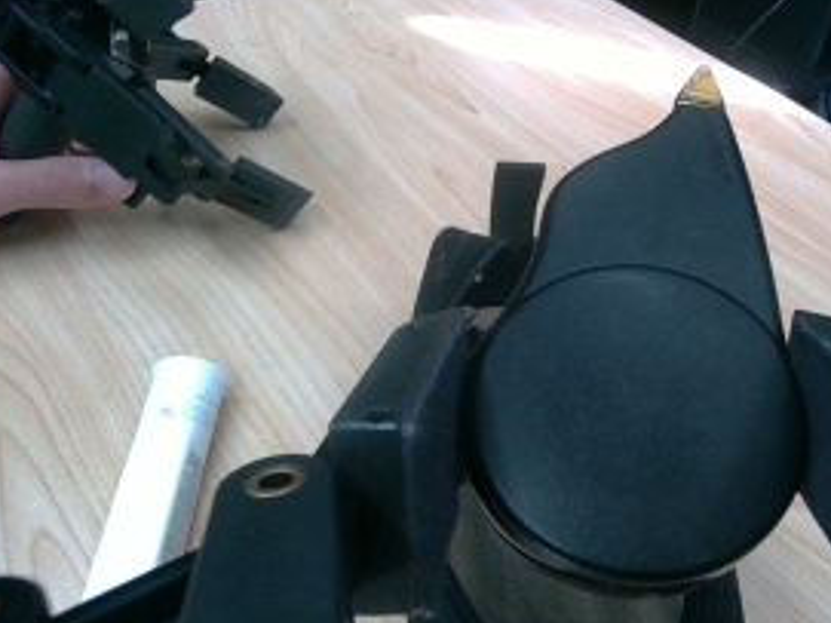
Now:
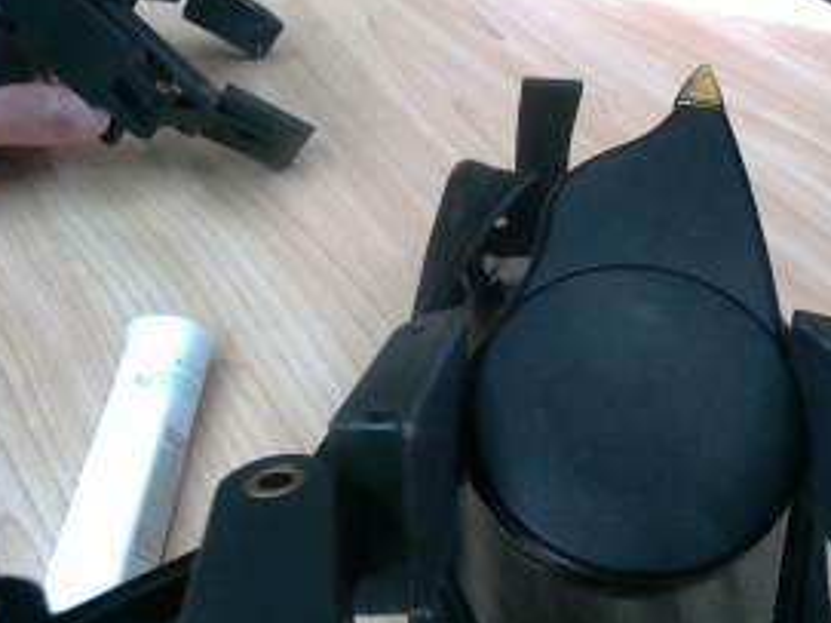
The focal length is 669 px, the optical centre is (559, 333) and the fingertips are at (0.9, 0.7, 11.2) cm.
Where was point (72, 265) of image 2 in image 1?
[94, 313]
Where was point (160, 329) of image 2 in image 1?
[183, 368]
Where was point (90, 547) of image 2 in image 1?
[126, 554]
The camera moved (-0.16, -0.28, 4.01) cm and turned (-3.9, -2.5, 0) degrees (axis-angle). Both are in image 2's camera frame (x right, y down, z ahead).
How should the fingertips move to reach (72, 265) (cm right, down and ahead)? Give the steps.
In image 1: (94, 313)
Lens distortion: small
With the camera's turn undone = (94, 313) rotated by (3.9, 2.5, 0) degrees = (134, 268)
Parallax in x = 134 - 72 = 62 px
Pixels from centre = 134 - 559 = -425 px
Depth = (focal length * move right - pixels from centre * move ahead) / parallax = (669 * (-0.16) - (-425) * 4.01) / 62 = (-107.04 - (-1704.25)) / 62 = 1597.21 / 62 = 25.8 cm
Right of the camera: about -19.0 cm
Down from the camera: about -2.6 cm
Offset = (right, down, depth) - fingertips = (-19.0, -2.6, 25.8) - (0.9, 0.7, 11.2) = (-19.9, -3.3, 14.6) cm
Would closing now pinch that exact spot? no
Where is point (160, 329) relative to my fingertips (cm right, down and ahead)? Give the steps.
In image 1: (183, 368)
Lens distortion: small
With the camera's turn undone = (183, 368) rotated by (3.9, 2.5, 0) degrees = (221, 322)
Parallax in x = 221 - 160 = 61 px
Pixels from centre = 221 - 559 = -338 px
Depth = (focal length * move right - pixels from centre * move ahead) / parallax = (669 * (-0.16) - (-338) * 4.01) / 61 = (-107.04 - (-1355.38)) / 61 = 1248.34 / 61 = 20.5 cm
Right of the camera = (x - centre x) * depth / focal length = (160 - 559) * 20.5 / 669 = -12.2 cm
Down from the camera = (y - centre y) * depth / focal length = (329 - 333) * 20.5 / 669 = -0.1 cm
Offset = (right, down, depth) - fingertips = (-12.2, -0.1, 20.5) - (0.9, 0.7, 11.2) = (-13.1, -0.8, 9.3) cm
Would closing now pinch that exact spot? no
